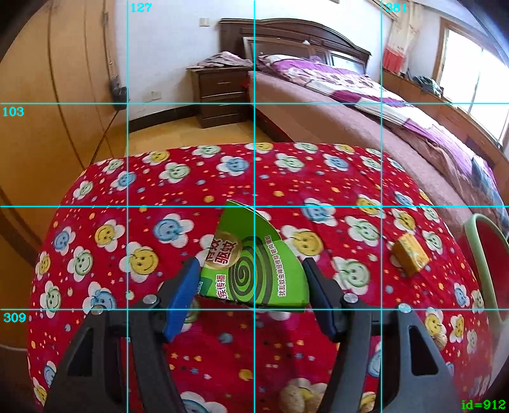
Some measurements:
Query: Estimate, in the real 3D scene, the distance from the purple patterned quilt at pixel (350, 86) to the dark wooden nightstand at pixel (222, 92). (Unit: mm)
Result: 1037mm.
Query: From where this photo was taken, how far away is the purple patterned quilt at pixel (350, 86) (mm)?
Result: 1195mm.
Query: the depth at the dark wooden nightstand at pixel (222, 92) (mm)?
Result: 1332mm.
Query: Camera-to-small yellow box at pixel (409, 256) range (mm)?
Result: 139mm.
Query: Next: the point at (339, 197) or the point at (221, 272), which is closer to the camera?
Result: The point at (221, 272).
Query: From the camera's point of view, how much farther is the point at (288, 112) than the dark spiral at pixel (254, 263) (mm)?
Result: 931mm.
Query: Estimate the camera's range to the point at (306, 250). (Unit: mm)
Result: 164mm.
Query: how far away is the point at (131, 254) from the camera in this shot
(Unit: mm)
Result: 149mm.
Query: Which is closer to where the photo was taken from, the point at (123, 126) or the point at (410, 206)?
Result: The point at (410, 206).
